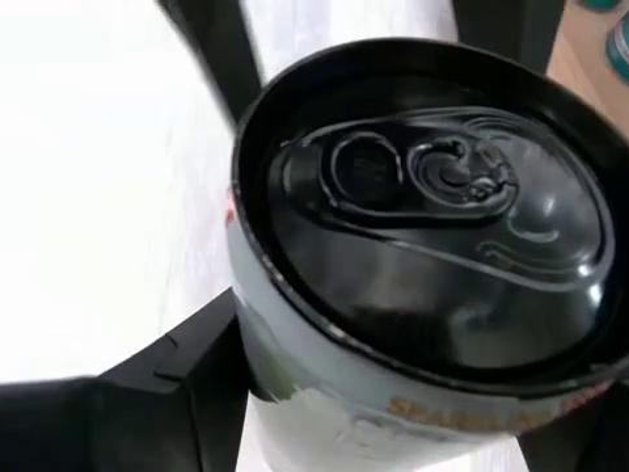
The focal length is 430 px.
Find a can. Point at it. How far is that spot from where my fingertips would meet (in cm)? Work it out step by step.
Where the fingertips would meet: pixel (373, 309), depth: about 10.9 cm
Can: pixel (456, 299), depth: about 6.3 cm
Ahead = object depth - fingertip depth = 6.3 - 10.9 = -4.6 cm
Right of the fingertips: about 0.8 cm
Down from the fingertips: about -0.9 cm
Straight-line distance = sqrt(ahead^2 + right^2 + down^2) = sqrt((-4.6)^2 + 0.8^2 + (-0.9)^2) = 4.8 cm
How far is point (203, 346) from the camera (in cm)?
7.2
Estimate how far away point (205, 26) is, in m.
0.103
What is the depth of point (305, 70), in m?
0.073
